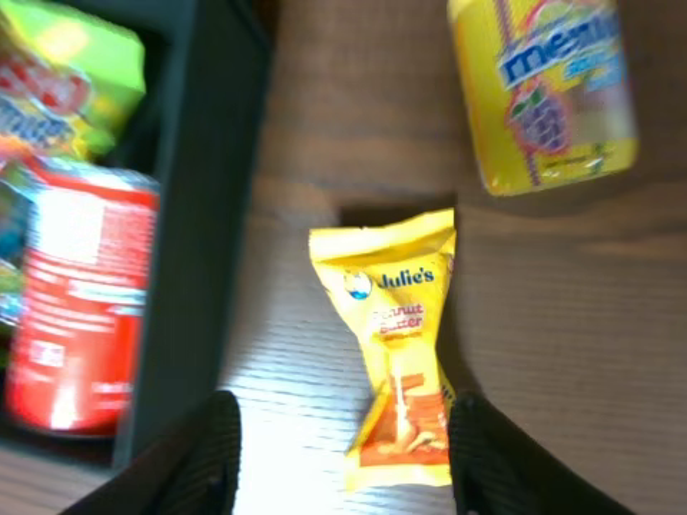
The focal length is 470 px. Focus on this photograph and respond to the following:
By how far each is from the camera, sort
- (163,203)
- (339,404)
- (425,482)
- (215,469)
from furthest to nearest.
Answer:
(339,404), (425,482), (163,203), (215,469)

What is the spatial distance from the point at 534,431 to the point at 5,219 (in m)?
0.270

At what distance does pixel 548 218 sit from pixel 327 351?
0.401 ft

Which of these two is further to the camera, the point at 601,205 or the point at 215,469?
the point at 601,205

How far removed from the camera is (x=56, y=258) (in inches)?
6.62

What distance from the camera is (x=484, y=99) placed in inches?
6.82

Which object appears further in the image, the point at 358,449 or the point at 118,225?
the point at 358,449

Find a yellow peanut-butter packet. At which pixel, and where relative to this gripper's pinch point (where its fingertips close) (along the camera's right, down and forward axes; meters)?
(397, 344), offset (0.024, 0.003, 0.105)

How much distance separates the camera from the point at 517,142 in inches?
6.51

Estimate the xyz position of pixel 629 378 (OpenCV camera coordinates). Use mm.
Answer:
(131, 56, 213)

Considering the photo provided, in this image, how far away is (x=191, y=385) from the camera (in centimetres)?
20.1

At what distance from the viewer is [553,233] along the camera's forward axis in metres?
0.214

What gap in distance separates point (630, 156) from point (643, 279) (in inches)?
2.98

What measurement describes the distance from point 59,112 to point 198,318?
115 millimetres

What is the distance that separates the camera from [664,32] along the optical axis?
20.5 centimetres

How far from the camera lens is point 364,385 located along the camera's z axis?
0.228 m

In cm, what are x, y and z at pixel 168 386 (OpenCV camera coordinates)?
(-6.8, 5.0, 17.9)

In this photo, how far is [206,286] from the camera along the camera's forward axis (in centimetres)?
20.0
